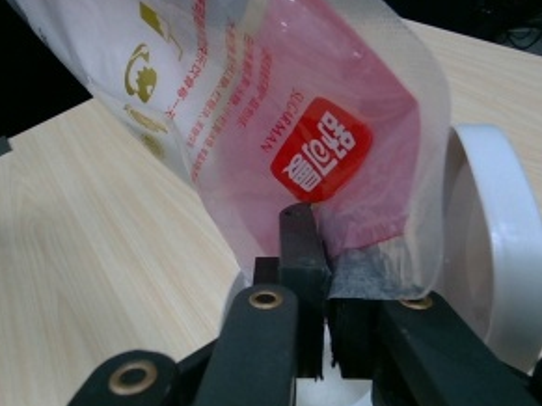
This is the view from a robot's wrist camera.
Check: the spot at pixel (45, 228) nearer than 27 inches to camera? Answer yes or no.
Yes.
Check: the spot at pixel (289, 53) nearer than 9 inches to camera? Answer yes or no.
Yes.
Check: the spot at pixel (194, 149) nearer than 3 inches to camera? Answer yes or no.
No.
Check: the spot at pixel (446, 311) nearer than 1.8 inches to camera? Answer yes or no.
No.
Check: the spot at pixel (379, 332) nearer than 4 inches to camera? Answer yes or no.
Yes.
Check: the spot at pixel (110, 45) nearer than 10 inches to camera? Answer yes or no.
Yes.
